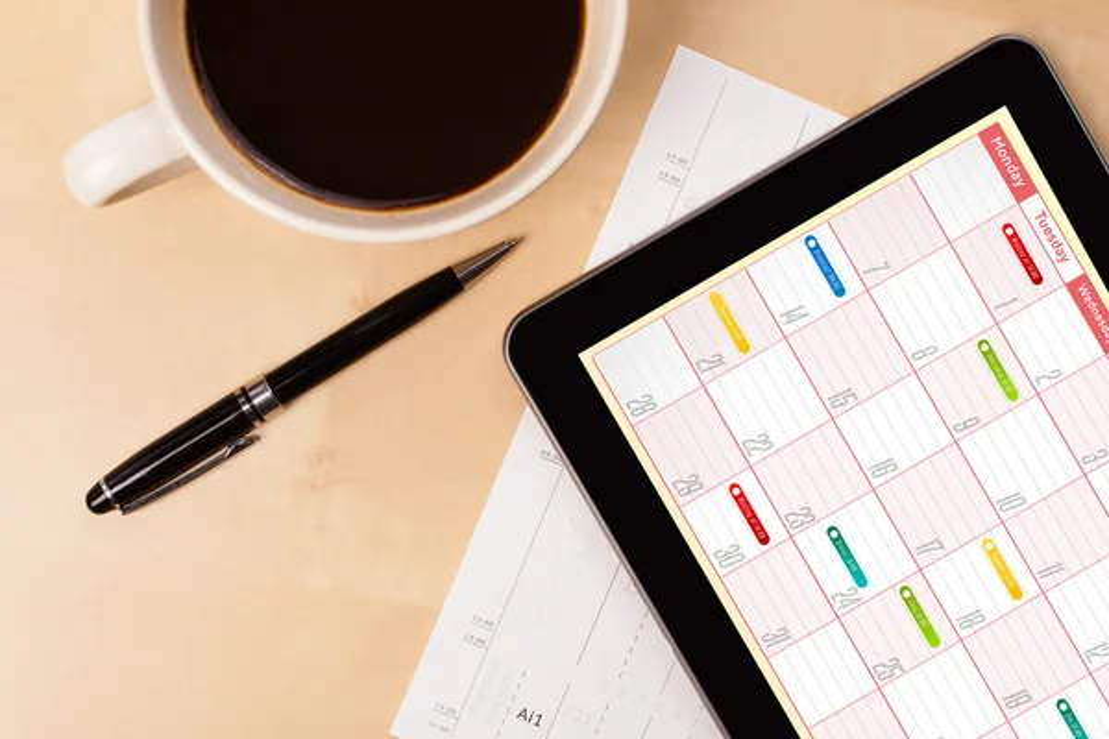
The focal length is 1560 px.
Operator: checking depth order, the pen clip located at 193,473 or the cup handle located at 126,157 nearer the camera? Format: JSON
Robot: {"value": "cup handle"}
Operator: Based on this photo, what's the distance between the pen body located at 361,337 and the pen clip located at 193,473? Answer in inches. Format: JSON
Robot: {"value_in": 2.5}
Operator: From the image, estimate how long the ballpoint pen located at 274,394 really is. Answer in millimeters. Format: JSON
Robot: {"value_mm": 141}
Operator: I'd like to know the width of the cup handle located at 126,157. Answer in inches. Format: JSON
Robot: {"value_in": 0.7}
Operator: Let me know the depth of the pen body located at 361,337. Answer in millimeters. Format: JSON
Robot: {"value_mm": 432}
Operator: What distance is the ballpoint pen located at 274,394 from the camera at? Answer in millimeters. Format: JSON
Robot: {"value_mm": 432}
